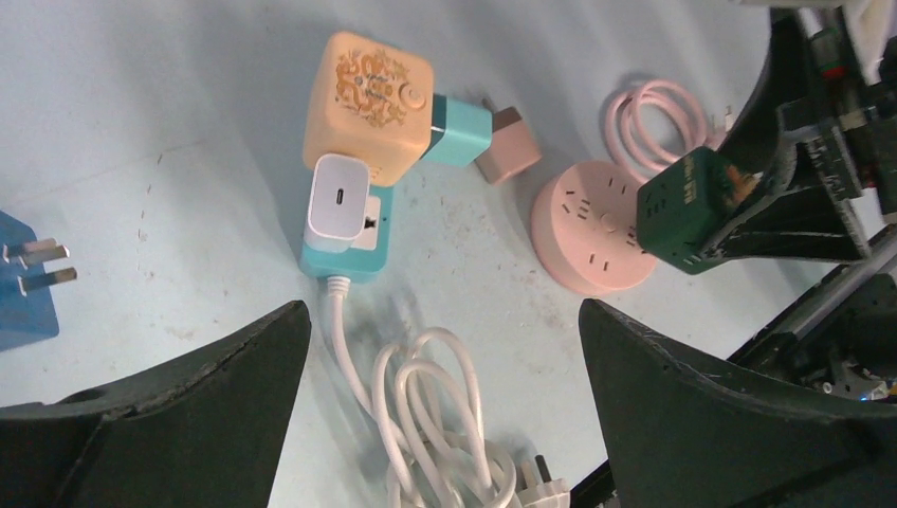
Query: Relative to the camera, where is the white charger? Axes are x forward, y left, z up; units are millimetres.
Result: (225, 55, 36)
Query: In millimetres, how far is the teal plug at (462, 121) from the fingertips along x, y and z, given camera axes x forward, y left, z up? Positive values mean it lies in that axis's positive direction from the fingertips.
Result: (115, -9, 96)
